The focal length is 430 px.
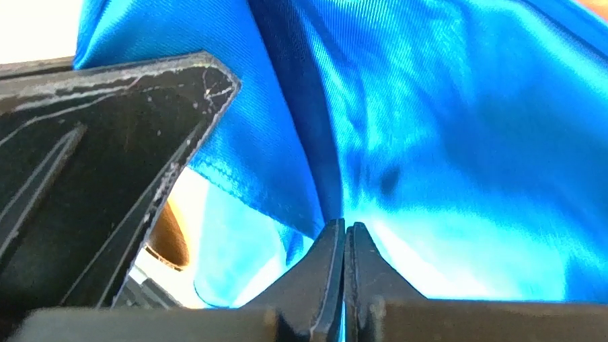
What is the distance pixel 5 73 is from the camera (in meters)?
0.09

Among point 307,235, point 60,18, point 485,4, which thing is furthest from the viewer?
point 60,18

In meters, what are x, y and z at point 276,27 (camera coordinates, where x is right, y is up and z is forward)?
(-0.007, 0.039, 0.122)

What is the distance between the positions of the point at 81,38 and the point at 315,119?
6.3cm

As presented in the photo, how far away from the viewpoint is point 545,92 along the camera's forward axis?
0.09 meters

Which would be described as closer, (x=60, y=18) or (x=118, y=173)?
(x=118, y=173)

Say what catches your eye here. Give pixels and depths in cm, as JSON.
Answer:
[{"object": "shiny napkin", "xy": [486, 141], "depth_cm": 10.3}]

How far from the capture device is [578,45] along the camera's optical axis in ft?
0.26

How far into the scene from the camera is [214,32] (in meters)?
0.11

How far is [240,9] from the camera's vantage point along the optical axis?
0.11 meters

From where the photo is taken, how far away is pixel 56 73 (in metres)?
0.09

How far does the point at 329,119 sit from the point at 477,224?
53mm

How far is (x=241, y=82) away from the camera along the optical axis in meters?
0.11

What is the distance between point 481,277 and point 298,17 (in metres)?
0.09

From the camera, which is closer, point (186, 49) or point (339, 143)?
point (186, 49)

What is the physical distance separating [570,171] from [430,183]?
0.123 ft

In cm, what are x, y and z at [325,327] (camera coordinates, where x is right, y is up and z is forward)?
(0.3, -2.3, 6.3)

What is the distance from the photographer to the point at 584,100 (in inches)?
3.24
